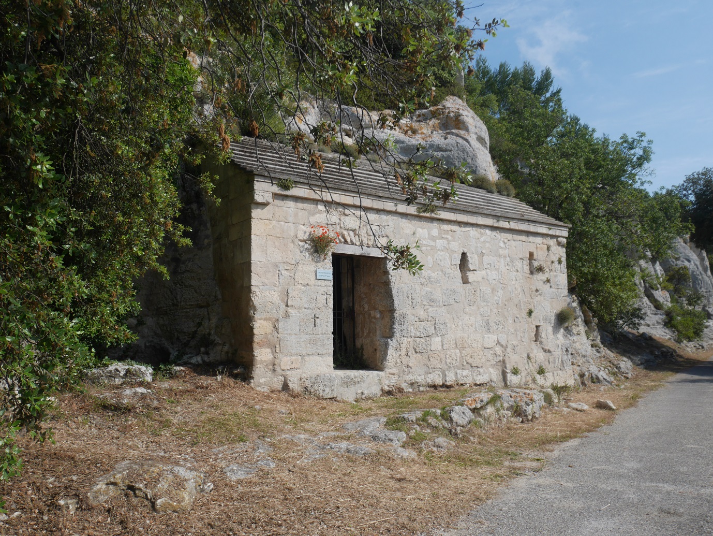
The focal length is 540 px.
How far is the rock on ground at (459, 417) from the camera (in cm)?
633.2
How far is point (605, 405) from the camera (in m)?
8.99
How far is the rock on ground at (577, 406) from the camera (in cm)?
864.8
